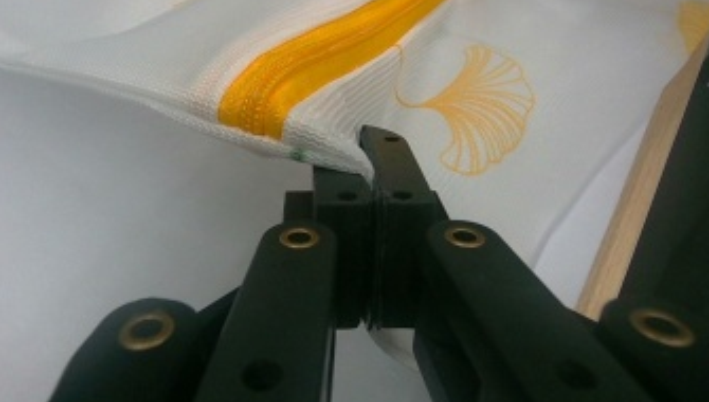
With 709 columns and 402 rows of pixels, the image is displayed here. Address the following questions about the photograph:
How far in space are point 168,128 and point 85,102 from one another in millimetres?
32

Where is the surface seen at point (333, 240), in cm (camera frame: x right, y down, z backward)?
(-0.4, 0.6, -7.7)

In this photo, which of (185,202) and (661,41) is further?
(661,41)

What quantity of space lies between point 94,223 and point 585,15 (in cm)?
21.5

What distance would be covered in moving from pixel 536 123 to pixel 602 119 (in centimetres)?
2.8

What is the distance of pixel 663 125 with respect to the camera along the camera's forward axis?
18.1 cm

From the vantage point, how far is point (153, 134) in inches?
5.97

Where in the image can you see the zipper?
(333, 53)

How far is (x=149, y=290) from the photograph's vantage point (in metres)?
0.13

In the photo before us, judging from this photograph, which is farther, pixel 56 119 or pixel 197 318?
pixel 56 119

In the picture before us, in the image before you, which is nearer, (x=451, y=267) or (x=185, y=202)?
(x=451, y=267)

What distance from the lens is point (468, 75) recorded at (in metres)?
0.18

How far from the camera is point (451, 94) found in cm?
17.4

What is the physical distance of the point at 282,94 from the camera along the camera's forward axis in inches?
4.05

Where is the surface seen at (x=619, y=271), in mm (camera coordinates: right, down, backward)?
(82, 22, -149)

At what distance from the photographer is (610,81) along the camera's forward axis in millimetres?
189

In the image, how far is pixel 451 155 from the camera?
0.16 metres
